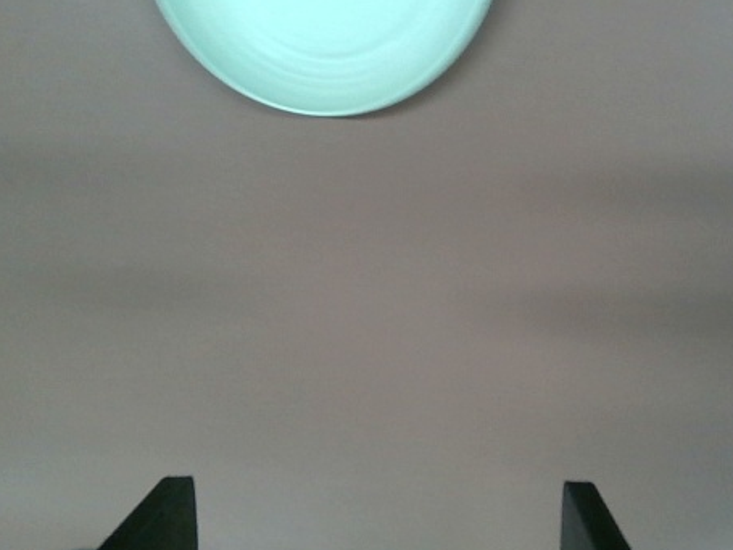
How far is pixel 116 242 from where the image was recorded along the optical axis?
51.3 cm

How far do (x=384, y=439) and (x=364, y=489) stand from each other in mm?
57

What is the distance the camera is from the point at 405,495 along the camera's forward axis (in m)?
0.554

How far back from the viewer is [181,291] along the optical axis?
20.41 inches

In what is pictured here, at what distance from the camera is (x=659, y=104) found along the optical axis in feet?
1.326

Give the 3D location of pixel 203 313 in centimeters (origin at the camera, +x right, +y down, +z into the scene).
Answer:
(-13.1, 3.1, 52.2)

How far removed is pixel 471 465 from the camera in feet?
1.742

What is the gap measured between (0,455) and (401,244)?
0.436m

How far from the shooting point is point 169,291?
52.0cm

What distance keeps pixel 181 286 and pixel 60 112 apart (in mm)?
156

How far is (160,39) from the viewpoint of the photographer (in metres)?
0.450

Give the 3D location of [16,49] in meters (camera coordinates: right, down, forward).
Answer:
(-0.251, -0.163, 0.471)

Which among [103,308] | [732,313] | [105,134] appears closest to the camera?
[732,313]

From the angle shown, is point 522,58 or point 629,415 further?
point 629,415

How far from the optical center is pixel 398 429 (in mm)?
530

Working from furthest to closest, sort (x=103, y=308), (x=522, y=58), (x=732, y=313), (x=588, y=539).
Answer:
(x=103, y=308)
(x=732, y=313)
(x=522, y=58)
(x=588, y=539)

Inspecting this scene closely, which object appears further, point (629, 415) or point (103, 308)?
point (103, 308)

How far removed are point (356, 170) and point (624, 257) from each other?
0.680 feet

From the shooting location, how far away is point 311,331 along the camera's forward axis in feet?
1.678

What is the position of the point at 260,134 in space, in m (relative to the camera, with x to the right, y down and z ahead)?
(-0.077, -0.102, 0.462)

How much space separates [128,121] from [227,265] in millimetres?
128

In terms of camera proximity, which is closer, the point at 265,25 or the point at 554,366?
the point at 265,25

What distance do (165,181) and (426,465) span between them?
316mm
